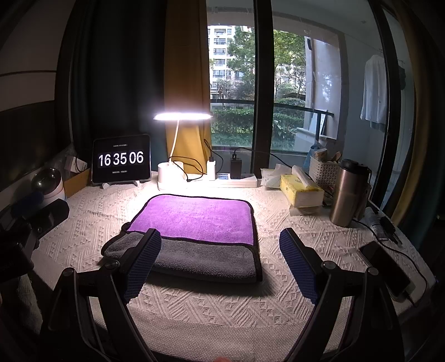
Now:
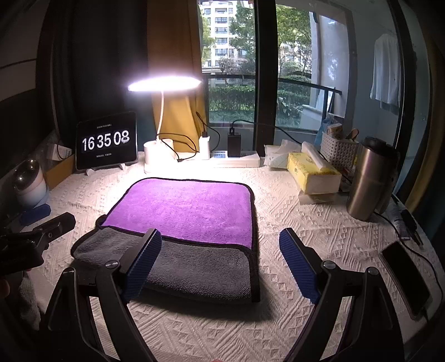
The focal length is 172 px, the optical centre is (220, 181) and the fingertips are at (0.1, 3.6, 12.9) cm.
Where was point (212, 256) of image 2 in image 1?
[224, 251]
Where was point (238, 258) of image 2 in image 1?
[244, 252]
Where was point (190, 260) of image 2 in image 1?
[207, 254]
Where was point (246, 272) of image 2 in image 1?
[251, 260]
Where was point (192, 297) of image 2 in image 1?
[213, 279]
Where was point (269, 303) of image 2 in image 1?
[269, 283]
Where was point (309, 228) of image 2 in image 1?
[297, 232]
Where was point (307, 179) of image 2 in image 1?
[295, 195]
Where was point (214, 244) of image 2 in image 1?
[225, 243]
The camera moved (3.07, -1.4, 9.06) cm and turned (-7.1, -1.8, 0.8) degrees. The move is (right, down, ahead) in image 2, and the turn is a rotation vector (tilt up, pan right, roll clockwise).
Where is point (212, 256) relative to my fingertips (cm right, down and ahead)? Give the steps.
In image 1: (224, 251)
Lens distortion: small
With the camera's turn undone = (224, 251) rotated by (7.1, 1.8, -0.8) degrees = (230, 227)
Shift in y = 227 − 256 = -29 px
Pixels from centre = 227 − 181 = 46 px
Depth = (focal length × move down − pixels from centre × move ahead) ÷ shift = (172 × (-1.4) − 46 × 9.06) ÷ (-29) = (-240.8 − 416.76) ÷ (-29) = -657.56 ÷ (-29) = 22.7 cm
Right of the camera ≈ -1.1 cm
Down from the camera ≈ 10.5 cm
Offset = (right, down, depth) − fingertips = (-1.1, 10.5, 22.7) − (0.1, 3.6, 12.9) = (-1.2, 6.9, 9.8) cm
Between the fingers? no
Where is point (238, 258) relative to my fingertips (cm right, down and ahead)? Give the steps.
In image 1: (244, 252)
Lens distortion: small
With the camera's turn undone = (244, 252) rotated by (7.1, 1.8, -0.8) degrees = (249, 228)
Shift in y = 228 − 258 = -30 px
Pixels from centre = 228 − 181 = 47 px
Depth = (focal length × move down − pixels from centre × move ahead) ÷ shift = (172 × (-1.4) − 47 × 9.06) ÷ (-30) = (-240.8 − 425.82) ÷ (-30) = -666.62 ÷ (-30) = 22.2 cm
Right of the camera ≈ 2.6 cm
Down from the camera ≈ 10.6 cm
Offset = (right, down, depth) − fingertips = (2.6, 10.6, 22.2) − (0.1, 3.6, 12.9) = (2.5, 7.0, 9.3) cm
Between the fingers? no
